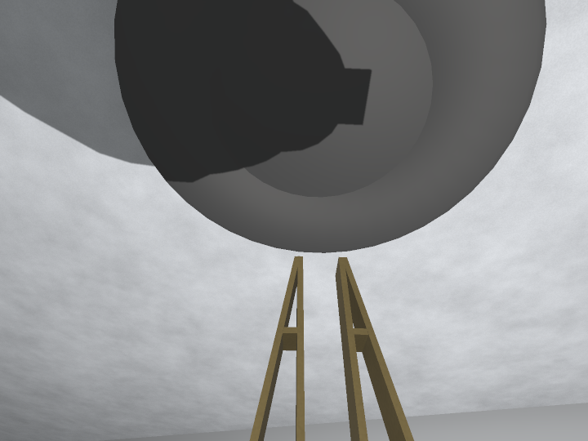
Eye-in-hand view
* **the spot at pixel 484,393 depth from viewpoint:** 44.5 cm
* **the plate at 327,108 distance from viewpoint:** 19.0 cm
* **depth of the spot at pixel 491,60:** 16.1 cm
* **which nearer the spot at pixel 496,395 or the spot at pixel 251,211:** the spot at pixel 251,211
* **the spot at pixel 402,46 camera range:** 16.6 cm
